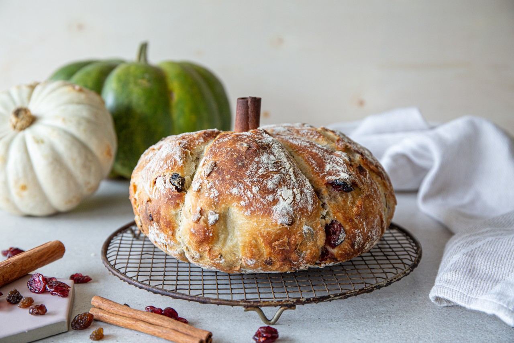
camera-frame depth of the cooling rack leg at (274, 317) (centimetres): 47.3
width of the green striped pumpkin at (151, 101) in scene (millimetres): 226
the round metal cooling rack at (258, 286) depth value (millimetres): 523
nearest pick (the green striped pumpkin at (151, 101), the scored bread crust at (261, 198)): scored bread crust
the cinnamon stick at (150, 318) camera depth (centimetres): 46.7
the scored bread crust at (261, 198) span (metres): 0.201
